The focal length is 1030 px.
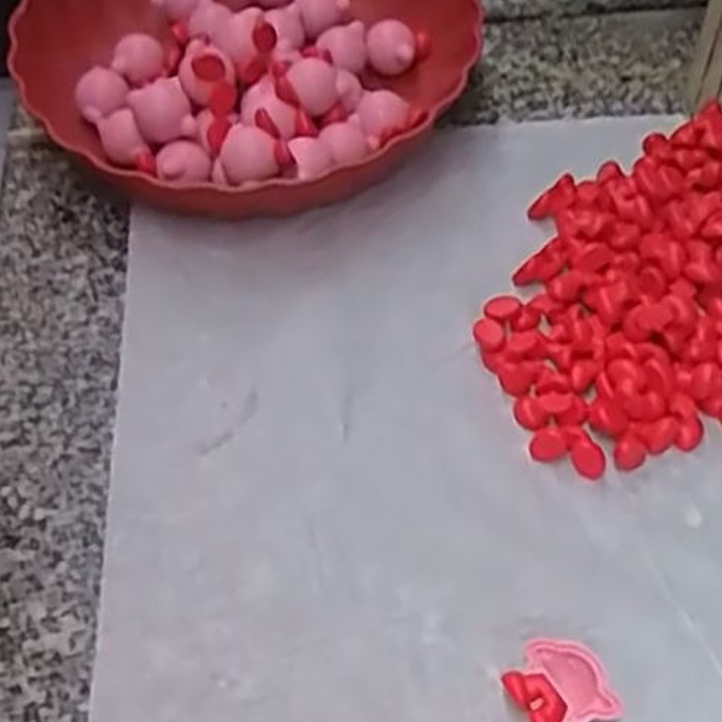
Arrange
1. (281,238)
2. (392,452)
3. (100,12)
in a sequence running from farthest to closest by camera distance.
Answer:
(100,12) → (281,238) → (392,452)

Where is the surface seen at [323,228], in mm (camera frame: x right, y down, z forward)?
(-19, -68, 526)

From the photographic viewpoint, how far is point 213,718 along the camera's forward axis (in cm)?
37.5

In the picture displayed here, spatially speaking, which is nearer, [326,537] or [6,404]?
[326,537]

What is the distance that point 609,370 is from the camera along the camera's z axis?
447mm

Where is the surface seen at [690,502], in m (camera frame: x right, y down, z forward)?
(0.136, 0.059, 0.428)

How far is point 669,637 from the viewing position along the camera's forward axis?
0.387 meters

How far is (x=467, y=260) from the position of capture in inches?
19.94

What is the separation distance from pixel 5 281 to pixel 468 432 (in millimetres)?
243

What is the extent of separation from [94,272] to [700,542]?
0.310 meters

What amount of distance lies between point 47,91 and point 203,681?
1.336ft

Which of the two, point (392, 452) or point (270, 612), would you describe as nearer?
point (270, 612)

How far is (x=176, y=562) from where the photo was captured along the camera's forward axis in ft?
1.357

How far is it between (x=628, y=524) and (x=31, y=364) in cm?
27.6

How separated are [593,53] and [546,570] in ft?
1.108

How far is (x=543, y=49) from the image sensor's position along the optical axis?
61.6 cm

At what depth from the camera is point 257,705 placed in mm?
378

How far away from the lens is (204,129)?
1.744ft

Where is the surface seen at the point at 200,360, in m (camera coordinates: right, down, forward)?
(-0.075, 0.000, 0.476)

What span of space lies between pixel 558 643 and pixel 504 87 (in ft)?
1.118

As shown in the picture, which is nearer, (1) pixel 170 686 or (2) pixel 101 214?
(1) pixel 170 686

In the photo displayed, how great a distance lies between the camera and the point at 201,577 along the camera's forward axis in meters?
0.408

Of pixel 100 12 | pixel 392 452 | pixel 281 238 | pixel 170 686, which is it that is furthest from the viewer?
pixel 100 12
